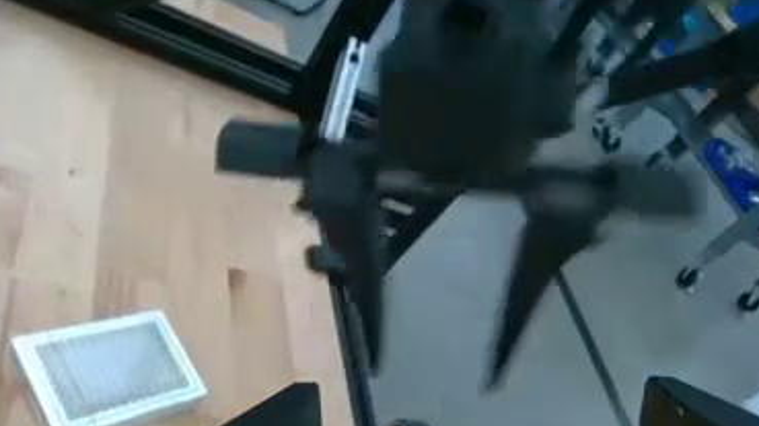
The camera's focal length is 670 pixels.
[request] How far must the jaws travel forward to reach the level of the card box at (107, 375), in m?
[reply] 0.240 m
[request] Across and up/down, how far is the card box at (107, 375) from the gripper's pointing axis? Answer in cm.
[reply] 18.7 cm to the left, then 12.2 cm down
